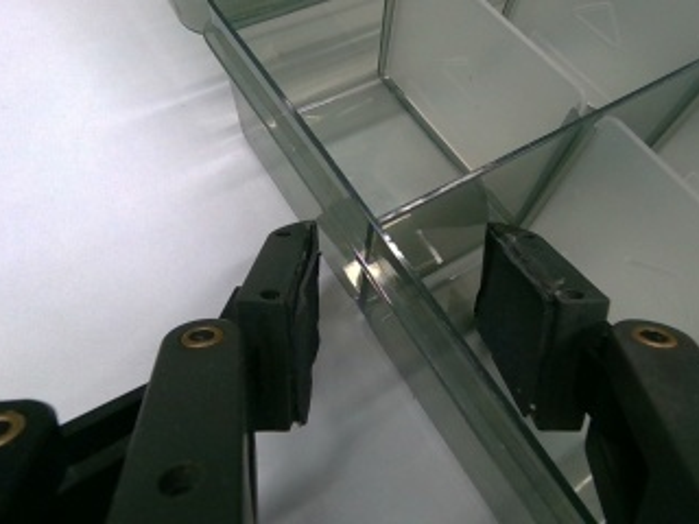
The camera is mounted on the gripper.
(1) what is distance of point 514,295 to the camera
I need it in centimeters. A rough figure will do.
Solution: Around 8 centimeters.
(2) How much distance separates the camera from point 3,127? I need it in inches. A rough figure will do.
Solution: Around 5 inches.
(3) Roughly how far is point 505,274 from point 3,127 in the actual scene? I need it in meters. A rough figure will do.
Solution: Around 0.14 meters.
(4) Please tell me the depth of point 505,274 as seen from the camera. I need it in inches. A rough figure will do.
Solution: Around 3 inches.
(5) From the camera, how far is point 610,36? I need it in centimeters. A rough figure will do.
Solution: Around 12 centimeters.
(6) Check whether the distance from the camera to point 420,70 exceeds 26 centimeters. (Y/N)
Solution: N.
